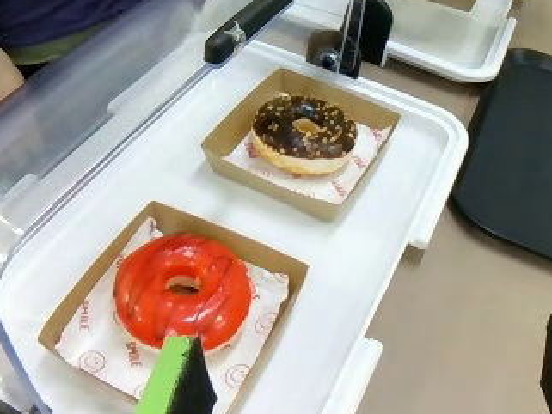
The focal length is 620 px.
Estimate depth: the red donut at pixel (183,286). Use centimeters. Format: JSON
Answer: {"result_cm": 42}
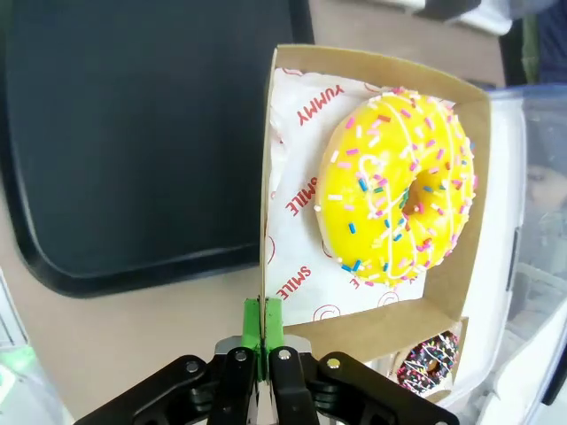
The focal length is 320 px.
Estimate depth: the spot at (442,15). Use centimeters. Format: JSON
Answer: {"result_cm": 22}
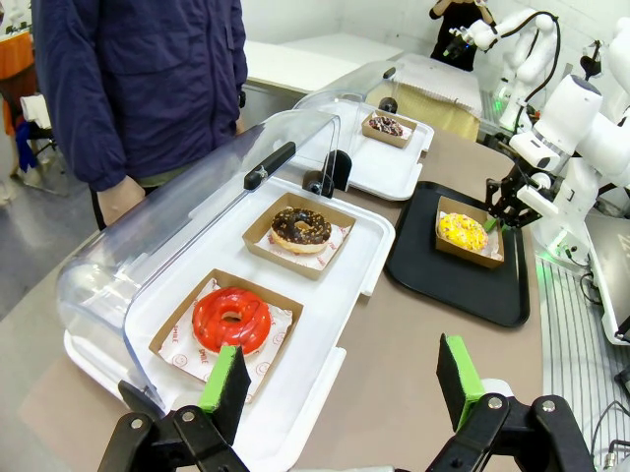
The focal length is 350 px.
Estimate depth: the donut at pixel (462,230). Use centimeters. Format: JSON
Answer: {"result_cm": 62}
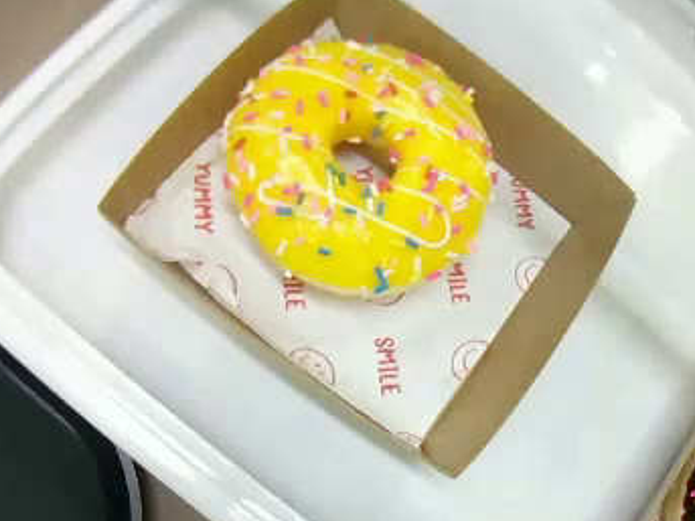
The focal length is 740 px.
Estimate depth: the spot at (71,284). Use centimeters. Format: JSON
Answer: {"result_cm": 26}
